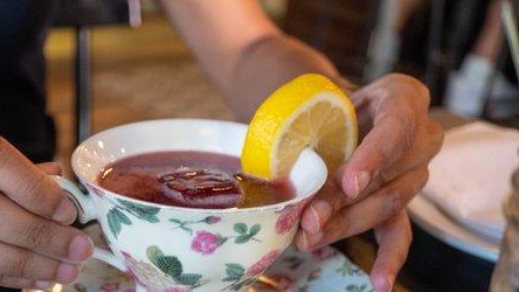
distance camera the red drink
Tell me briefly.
Relative to the camera, the red drink sits at a depth of 43.7 cm.

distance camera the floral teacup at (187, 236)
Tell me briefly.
Relative to the camera, the floral teacup at (187, 236) sits at a depth of 42.0 cm.

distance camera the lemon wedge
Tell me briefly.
Relative to the camera, the lemon wedge sits at a depth of 46.1 cm.

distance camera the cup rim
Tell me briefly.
Relative to the camera, the cup rim sits at a depth of 41.4 cm.

